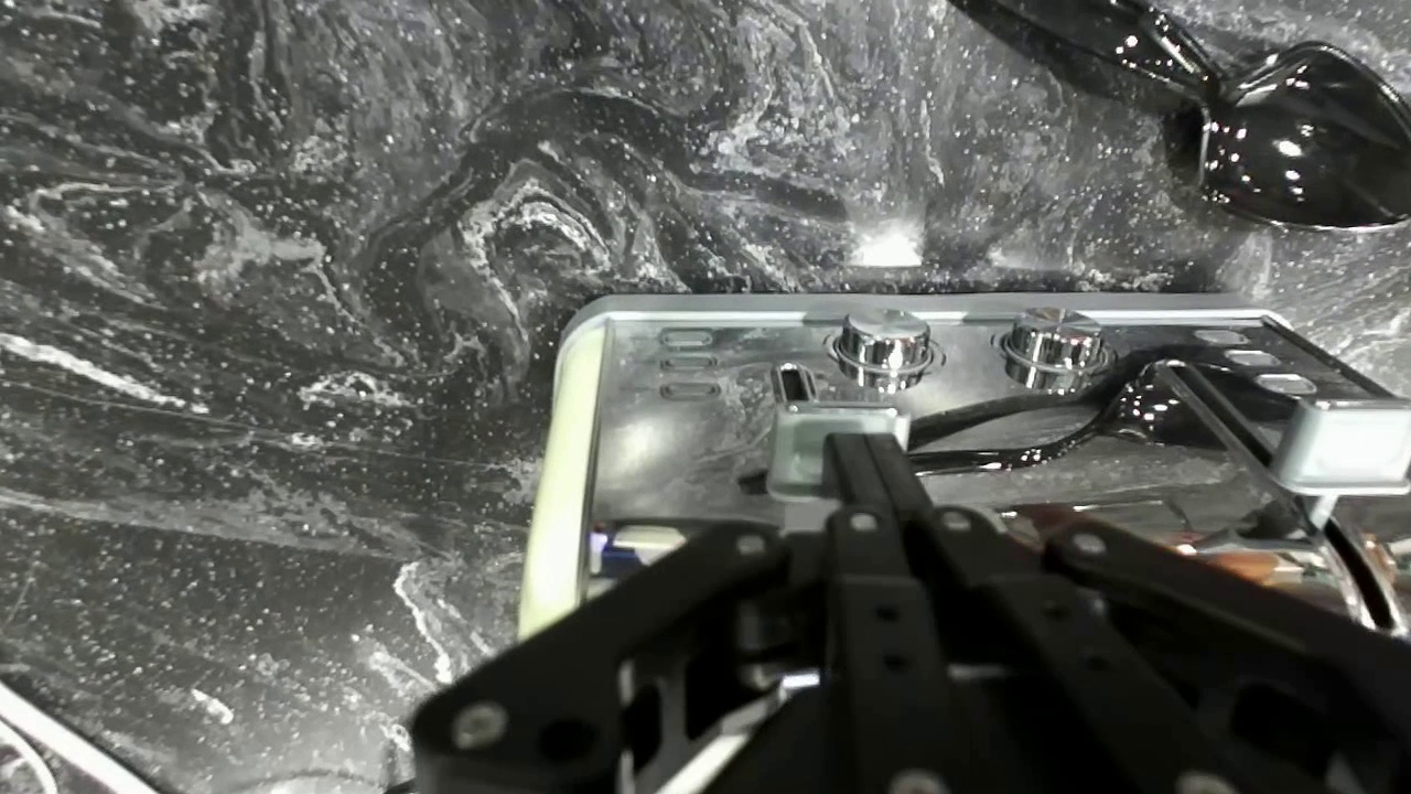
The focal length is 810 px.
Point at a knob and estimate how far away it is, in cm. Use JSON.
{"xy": [884, 338], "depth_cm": 25.6}
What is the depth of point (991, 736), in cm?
8.6
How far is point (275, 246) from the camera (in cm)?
29.1
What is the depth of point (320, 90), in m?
0.269
